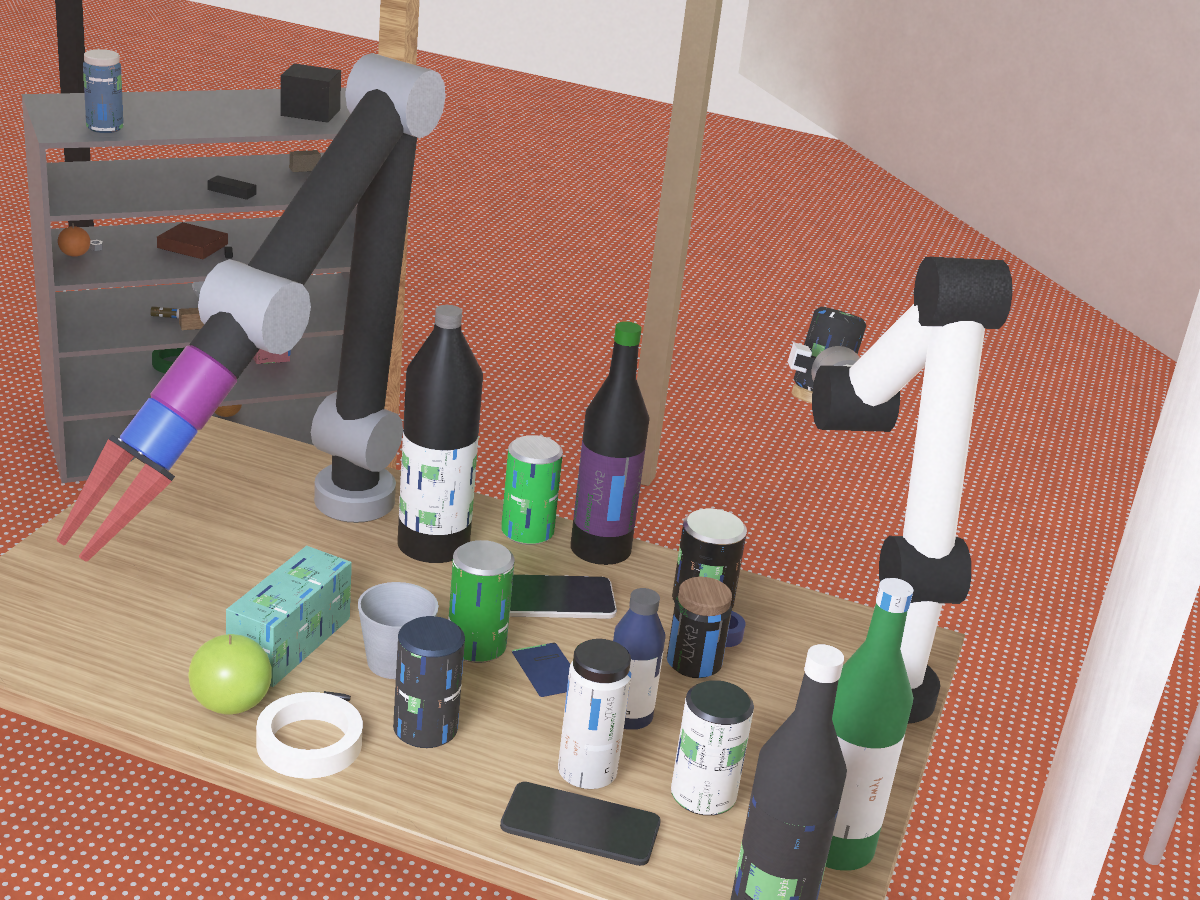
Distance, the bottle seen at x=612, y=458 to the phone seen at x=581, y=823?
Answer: 0.49 metres
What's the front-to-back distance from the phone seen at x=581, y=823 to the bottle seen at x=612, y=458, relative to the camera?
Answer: 0.34 metres
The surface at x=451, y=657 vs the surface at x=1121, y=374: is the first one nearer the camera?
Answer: yes
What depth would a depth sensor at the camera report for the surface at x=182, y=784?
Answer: 2.63 metres
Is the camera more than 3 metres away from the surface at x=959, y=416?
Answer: no
